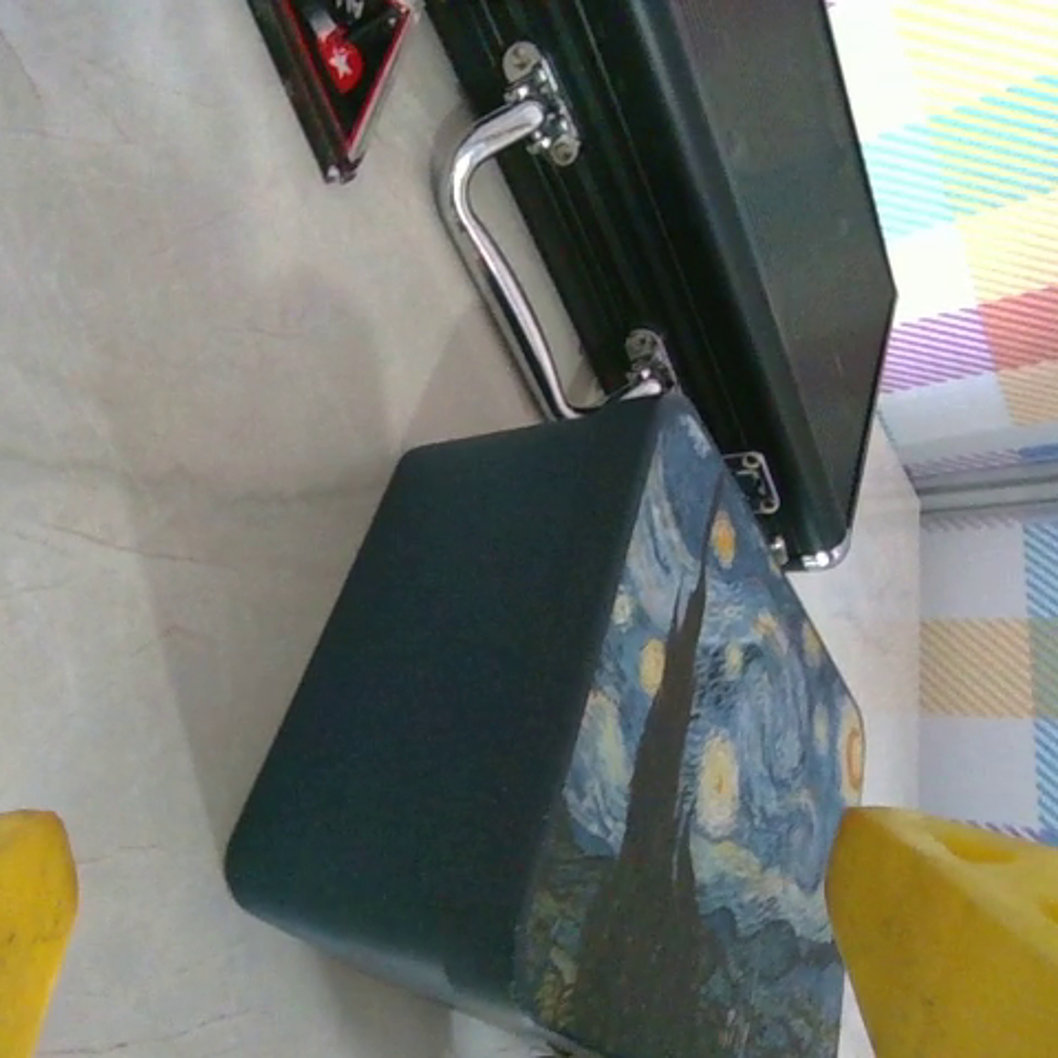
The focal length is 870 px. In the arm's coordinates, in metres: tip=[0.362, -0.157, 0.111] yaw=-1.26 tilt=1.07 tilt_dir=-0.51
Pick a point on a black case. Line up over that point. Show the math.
Black case: pixel (710, 221)
Going straight down, the gripper lands at: (19, 801)
Offset right in the picture ≈ 0.151 m
Offset up in the picture ≈ 0.151 m
Picture right, in the arm's axes = (cos(yaw), sin(yaw)) = (cos(-1.26), sin(-1.26)) = (0.306, -0.952)
Picture up, in the arm's axes = (-sin(yaw), cos(yaw)) = (0.952, 0.306)
Move = offset right × picture right + offset up × picture up = 0.151 × (0.306, -0.952) + 0.151 × (0.952, 0.306) = (0.190, -0.098) m
New position = tip + move = (0.362, -0.157) + (0.190, -0.098) = (0.552, -0.255) m
Distance to move = √(0.190² + (-0.098)²) = 0.214 m
Lined up before the move (within 0.02 m)? 0.214 ≥ 0.02, so no
